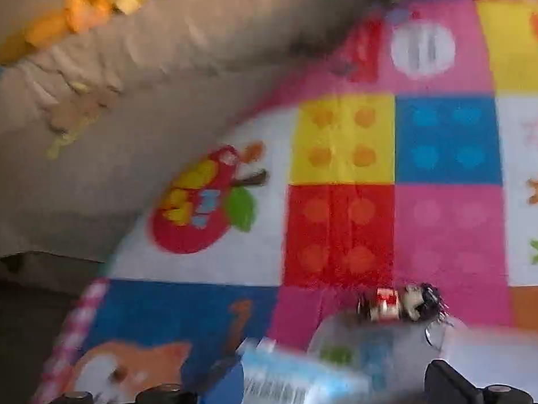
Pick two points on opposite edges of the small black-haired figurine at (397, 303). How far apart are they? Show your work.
True size ≈ 6.5 cm
Edge pixels: (358, 303), (442, 303)
Apparent size = 442 - 358 = 84 px
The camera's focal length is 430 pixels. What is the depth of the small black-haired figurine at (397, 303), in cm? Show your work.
Distance = focal length * true size / apparent size = 430 * 6.5 / 84 = 33.3 cm
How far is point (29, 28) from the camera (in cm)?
113.1
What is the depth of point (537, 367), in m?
0.238
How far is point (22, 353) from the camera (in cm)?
112.9
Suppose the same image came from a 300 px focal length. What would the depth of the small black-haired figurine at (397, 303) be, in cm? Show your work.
Distance = focal length * true size / apparent size = 300 * 6.5 / 84 = 23.2 cm
